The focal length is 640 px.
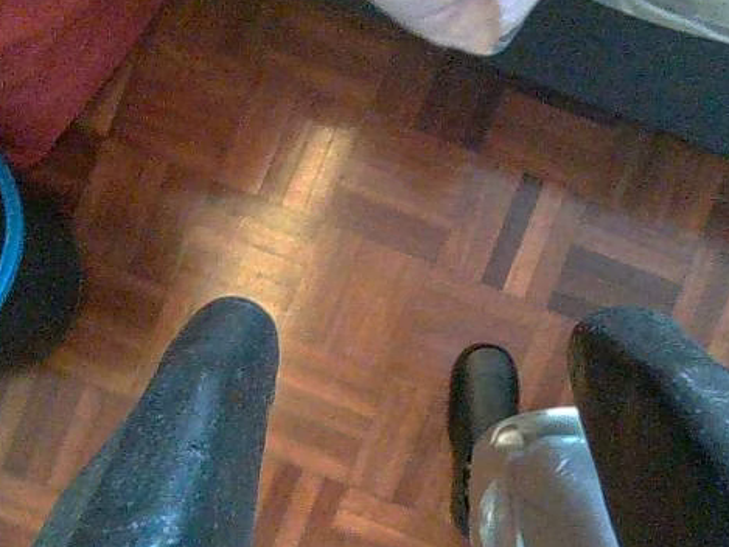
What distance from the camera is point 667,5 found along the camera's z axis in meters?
0.424

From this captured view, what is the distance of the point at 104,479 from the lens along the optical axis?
0.197 feet

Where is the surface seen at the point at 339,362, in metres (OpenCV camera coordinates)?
(-0.027, 0.096, 0.671)

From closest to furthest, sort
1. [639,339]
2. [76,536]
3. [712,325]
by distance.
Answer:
[76,536]
[639,339]
[712,325]

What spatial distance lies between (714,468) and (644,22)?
469 millimetres

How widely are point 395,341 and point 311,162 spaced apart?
8.30 inches

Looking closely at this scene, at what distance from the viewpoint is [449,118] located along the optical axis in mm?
675

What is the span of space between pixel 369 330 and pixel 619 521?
58.8cm

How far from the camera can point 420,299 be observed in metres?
0.670

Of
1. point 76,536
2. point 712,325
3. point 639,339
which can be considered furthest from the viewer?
point 712,325

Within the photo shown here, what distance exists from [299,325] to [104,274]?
0.717 ft

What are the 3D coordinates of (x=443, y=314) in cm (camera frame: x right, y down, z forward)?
(8.4, 4.4, 66.8)

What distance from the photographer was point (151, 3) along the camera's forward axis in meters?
0.647

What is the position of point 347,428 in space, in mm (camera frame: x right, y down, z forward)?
(-18, 165, 668)

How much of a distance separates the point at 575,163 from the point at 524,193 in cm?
6.3

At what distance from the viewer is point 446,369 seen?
0.666 meters

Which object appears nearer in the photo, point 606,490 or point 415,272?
point 606,490

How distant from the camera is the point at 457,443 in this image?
0.627 m

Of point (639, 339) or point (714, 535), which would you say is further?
point (639, 339)

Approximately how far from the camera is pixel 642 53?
49.1cm

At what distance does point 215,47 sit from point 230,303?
654 millimetres

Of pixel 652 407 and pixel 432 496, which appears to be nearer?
pixel 652 407

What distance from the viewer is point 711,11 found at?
0.416 m
